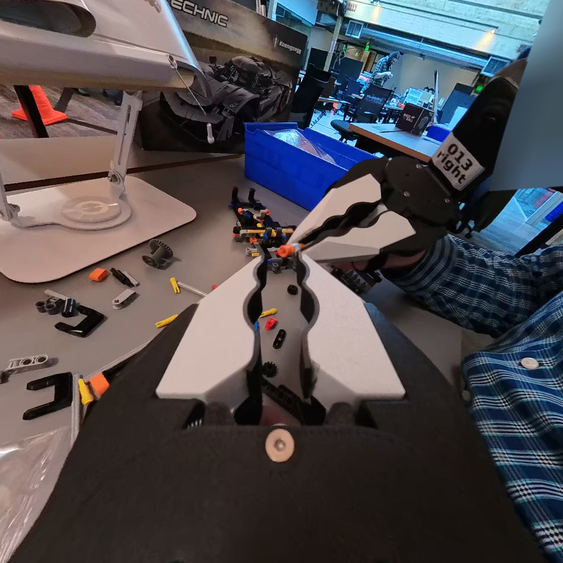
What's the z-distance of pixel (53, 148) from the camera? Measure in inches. 16.3in.
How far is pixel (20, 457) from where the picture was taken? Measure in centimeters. 14.1cm.
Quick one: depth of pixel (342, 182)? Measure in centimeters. 18.8cm.
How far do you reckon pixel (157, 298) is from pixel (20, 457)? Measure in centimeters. 14.0cm.
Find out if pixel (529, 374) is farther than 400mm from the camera No.
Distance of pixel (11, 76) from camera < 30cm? Yes.
